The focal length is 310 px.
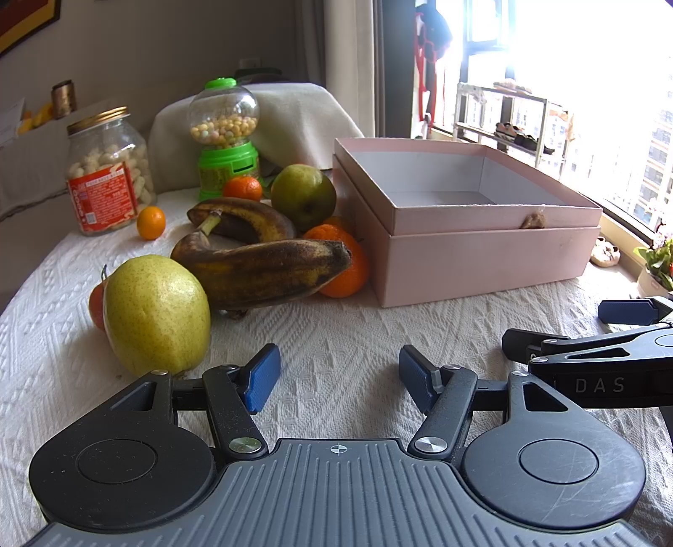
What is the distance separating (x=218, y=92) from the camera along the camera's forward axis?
0.292 m

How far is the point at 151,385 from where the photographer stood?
0.082 m

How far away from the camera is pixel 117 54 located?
73.5 cm

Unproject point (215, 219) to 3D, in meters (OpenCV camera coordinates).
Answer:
(-0.102, -0.048, 0.248)

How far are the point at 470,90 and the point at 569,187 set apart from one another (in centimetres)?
228.8

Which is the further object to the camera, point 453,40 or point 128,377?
point 453,40

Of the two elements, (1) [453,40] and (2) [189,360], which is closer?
(2) [189,360]

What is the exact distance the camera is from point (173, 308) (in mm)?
129

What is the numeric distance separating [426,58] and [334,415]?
156.9cm

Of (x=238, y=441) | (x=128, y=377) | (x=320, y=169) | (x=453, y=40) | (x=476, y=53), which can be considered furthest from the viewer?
(x=476, y=53)

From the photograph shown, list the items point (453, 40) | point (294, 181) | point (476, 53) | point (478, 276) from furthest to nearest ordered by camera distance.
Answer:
point (476, 53) > point (453, 40) > point (294, 181) > point (478, 276)

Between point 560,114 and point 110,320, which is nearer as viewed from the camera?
point 110,320

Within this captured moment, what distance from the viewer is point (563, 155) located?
1496mm

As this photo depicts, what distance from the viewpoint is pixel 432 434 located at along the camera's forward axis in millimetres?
65

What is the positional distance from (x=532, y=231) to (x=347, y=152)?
160mm

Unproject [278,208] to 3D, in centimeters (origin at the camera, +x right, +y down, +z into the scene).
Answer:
(-5.1, -6.0, 26.7)

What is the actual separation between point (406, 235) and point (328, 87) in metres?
0.480

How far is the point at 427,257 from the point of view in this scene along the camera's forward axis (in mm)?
179

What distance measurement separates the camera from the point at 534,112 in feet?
5.269

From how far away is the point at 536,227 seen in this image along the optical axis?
18.2 centimetres

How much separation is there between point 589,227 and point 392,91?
0.869 metres

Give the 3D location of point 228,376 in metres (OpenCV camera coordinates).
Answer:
(-0.036, 0.033, 0.097)

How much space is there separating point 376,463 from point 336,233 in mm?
146
